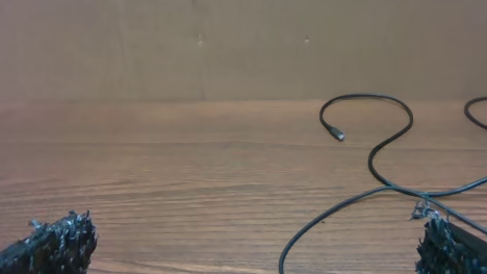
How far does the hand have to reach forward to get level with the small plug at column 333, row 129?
15.3 in.
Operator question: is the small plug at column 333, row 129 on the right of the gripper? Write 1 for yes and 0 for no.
1
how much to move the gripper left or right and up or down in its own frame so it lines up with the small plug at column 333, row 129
Right 4.3 in and down 6.7 in.
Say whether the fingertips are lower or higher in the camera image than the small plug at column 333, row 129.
Lower.
